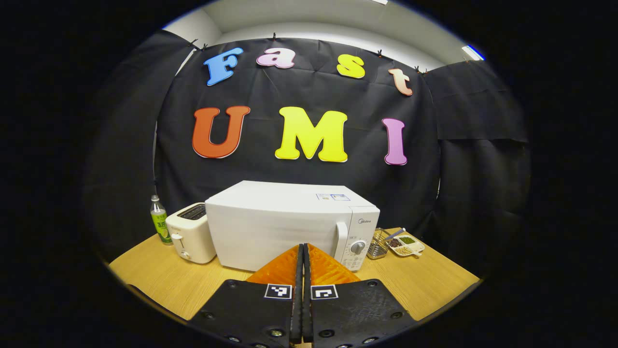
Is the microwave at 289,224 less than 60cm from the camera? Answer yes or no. Yes
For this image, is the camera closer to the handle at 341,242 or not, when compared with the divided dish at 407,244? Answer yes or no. Yes
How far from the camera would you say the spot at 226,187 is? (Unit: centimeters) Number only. 65.5
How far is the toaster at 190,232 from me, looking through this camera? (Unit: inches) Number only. 11.3
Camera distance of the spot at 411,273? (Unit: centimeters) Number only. 31.0
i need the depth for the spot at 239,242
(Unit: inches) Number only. 12.3
